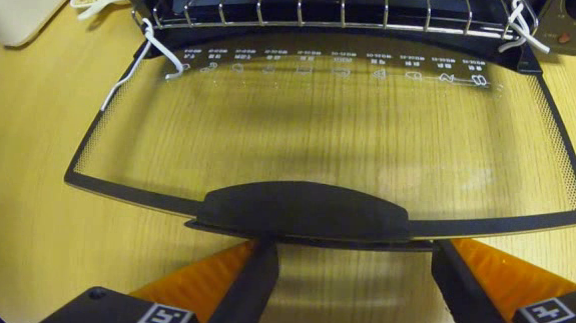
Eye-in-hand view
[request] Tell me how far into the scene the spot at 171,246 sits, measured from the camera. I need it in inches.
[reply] Roughly 7.5 inches
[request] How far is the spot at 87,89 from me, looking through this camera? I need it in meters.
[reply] Roughly 0.246 meters
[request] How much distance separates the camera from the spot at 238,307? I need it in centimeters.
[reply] Roughly 10.0 centimeters
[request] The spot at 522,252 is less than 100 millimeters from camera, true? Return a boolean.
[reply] False
